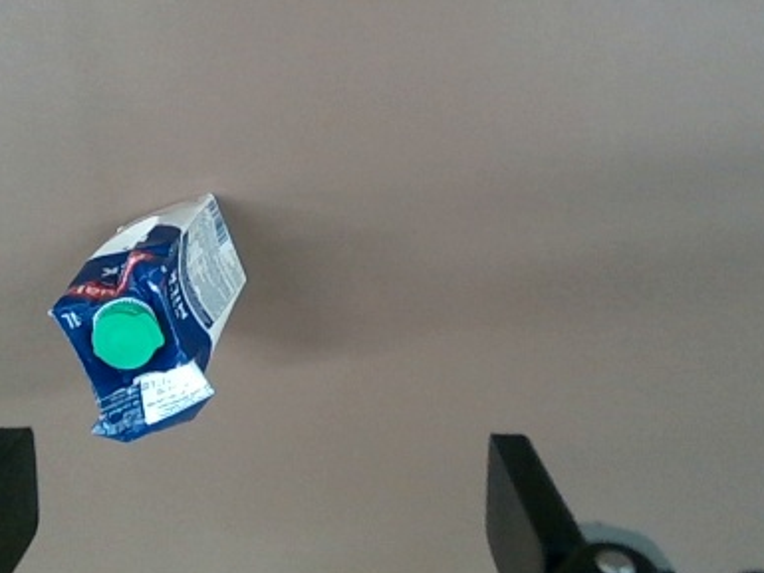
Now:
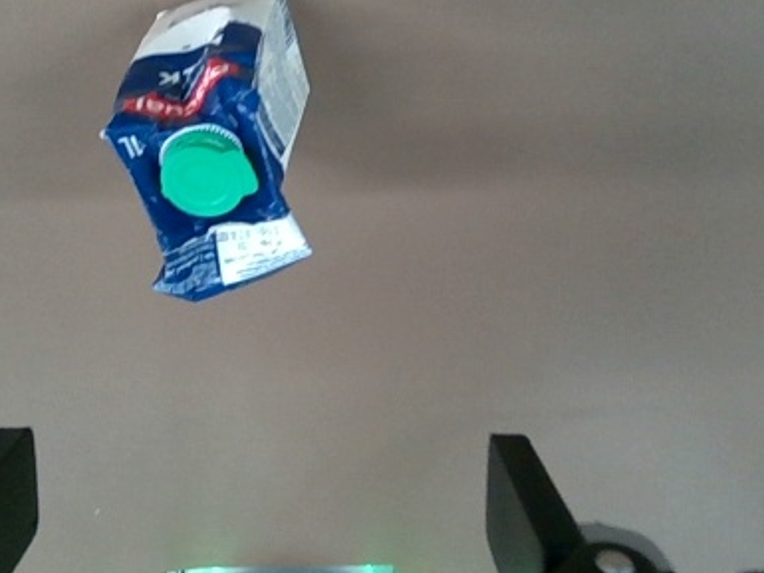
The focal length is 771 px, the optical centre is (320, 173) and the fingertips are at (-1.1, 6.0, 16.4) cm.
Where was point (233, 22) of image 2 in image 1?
[158, 225]
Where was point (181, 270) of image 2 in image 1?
[113, 415]
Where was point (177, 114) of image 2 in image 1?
[109, 294]
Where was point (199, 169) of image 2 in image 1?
[120, 331]
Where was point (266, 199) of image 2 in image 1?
[173, 349]
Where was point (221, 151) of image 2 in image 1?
[135, 315]
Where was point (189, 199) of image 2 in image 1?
[115, 356]
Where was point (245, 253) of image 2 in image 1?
[162, 396]
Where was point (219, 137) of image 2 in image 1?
[134, 306]
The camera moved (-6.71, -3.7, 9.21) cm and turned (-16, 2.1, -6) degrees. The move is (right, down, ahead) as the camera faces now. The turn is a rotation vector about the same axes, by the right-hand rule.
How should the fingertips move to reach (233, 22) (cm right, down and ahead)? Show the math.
In image 1: (158, 225)
Lens distortion: small
Without the rotation = (158, 225) rotated by (16, -2.1, 6) degrees = (131, -13)
Disparity in x = 131 - 233 = -102 px
Pixels from centre = 131 - 320 = -189 px
Depth = (focal length * move right - pixels from centre * move ahead) / disparity = (771 * (-6.71) - (-189) * 9.21) / (-102) = (-5173.41 - (-1740.69)) / (-102) = -3432.72 / (-102) = 33.7 cm
Right of the camera = (x - centre x) * depth / focal length = (233 - 320) * 33.7 / 771 = -3.8 cm
Down from the camera = (y - centre y) * depth / focal length = (22 - 173) * 33.7 / 771 = -6.6 cm
Offset = (right, down, depth) - fingertips = (-3.8, -6.6, 33.7) - (-1.1, 6.0, 16.4) = (-2.7, -12.6, 17.3) cm
If I closed now, would that point be between the fingertips? no
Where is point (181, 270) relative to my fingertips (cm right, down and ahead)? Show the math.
In image 1: (113, 415)
Lens distortion: small
Without the rotation = (113, 415) rotated by (16, -2.1, 6) degrees = (79, 171)
Disparity in x = 79 - 181 = -102 px
Pixels from centre = 79 - 320 = -241 px
Depth = (focal length * move right - pixels from centre * move ahead) / disparity = (771 * (-6.71) - (-241) * 9.21) / (-102) = (-5173.41 - (-2219.61)) / (-102) = -2953.8 / (-102) = 29.0 cm
Right of the camera = (x - centre x) * depth / focal length = (181 - 320) * 29.0 / 771 = -5.2 cm
Down from the camera = (y - centre y) * depth / focal length = (270 - 173) * 29.0 / 771 = 3.6 cm
Offset = (right, down, depth) - fingertips = (-5.2, 3.6, 29.0) - (-1.1, 6.0, 16.4) = (-4.1, -2.4, 12.6) cm
If I closed now, would that point be between the fingertips? no
